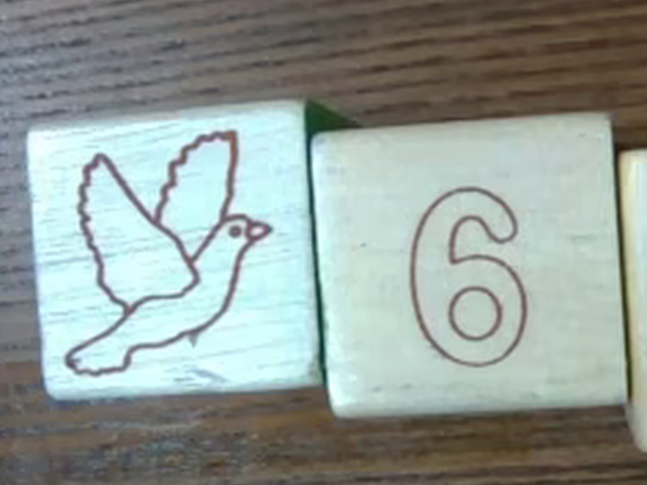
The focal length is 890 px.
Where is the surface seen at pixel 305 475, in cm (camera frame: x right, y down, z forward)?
(-0.2, 3.2, 12.6)

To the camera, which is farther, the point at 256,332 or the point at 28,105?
the point at 28,105

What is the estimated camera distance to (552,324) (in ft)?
0.279

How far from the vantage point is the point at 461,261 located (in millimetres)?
88

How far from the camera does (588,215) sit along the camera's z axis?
0.276ft

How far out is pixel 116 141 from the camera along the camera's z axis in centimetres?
9.9

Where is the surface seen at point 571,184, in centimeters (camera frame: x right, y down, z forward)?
(2.4, -0.6, 8.5)

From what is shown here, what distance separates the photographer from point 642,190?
8.3 cm

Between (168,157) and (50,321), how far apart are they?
2.1 cm

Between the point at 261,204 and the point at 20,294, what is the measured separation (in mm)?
58

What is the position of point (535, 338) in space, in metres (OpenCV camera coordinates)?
(0.021, 0.009, 0.086)

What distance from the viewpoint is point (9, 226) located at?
0.456 feet

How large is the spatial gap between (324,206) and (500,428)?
0.148ft

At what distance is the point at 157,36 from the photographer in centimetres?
13.2

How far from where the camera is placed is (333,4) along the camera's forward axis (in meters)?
0.124

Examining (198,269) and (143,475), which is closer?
(198,269)

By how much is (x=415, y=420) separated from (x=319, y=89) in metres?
0.047

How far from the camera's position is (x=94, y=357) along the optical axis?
0.100 m

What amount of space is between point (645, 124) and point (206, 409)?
0.236 ft

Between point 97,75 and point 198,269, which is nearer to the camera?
point 198,269
